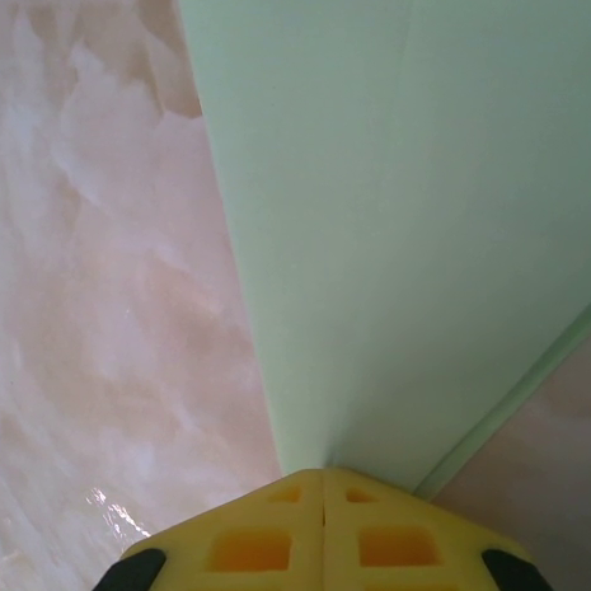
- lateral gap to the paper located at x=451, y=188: Right 2 centimetres.
